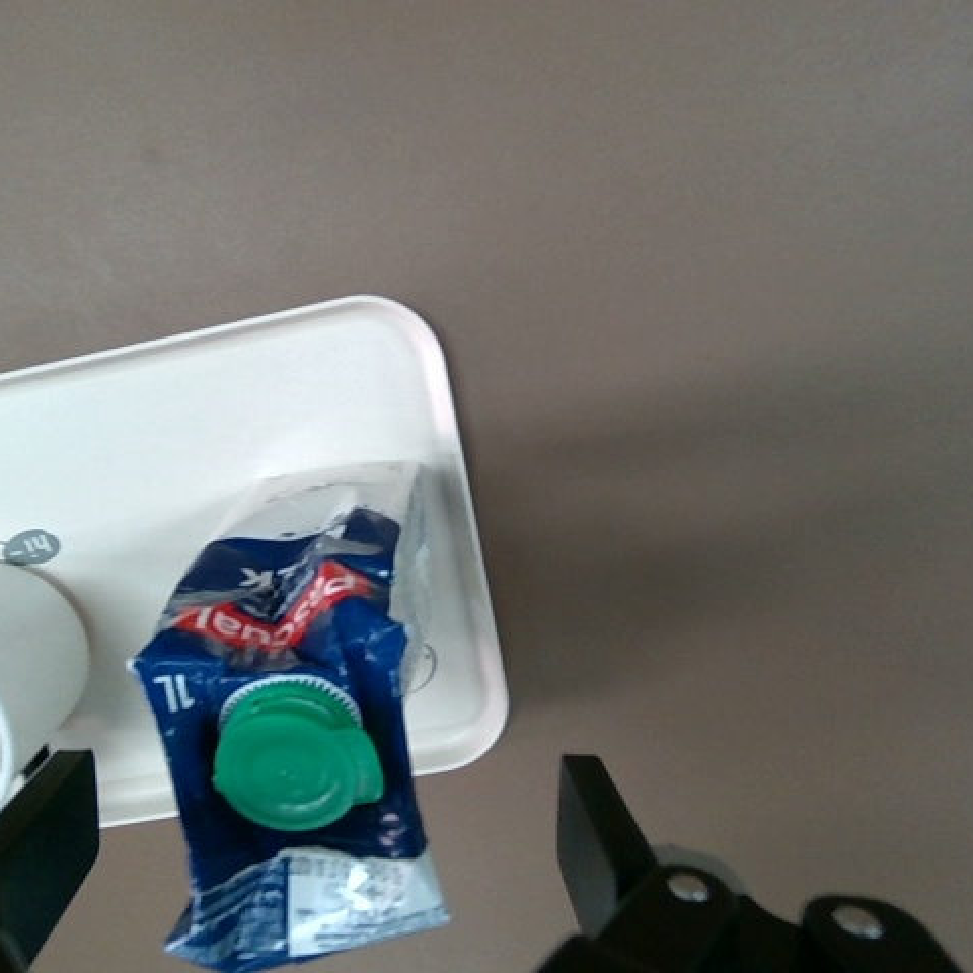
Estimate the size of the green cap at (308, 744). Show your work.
Physical span ≈ 3.4 cm
Endpoints: (215, 787), (359, 722)
Span in the image = √((359 - 215)² + (787 - 722)²) = 158 px
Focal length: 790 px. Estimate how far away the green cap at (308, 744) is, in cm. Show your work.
Depth = focal length · physical span / span in the image = 790 · 3.4 / 158 = 17.0 cm
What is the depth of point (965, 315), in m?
0.327
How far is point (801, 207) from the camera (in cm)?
32.0
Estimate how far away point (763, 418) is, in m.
0.339
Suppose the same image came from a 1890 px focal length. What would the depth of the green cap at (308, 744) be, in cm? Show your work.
Depth = focal length · physical span / span in the image = 1890 · 3.4 / 158 = 40.7 cm
